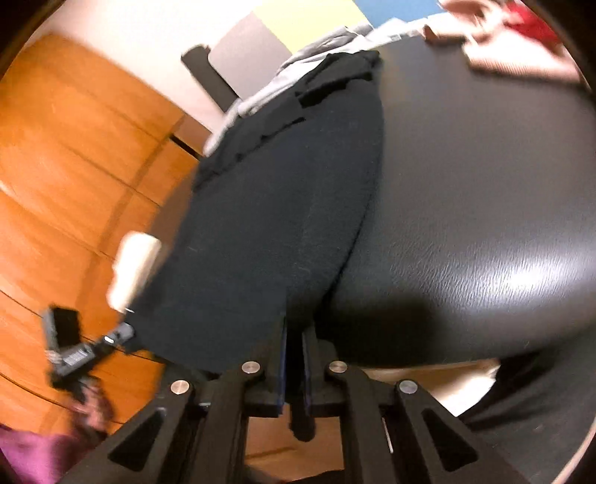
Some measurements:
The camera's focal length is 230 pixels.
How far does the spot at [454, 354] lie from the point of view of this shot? Around 3.4 in.
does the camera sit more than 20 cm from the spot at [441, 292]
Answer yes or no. No.
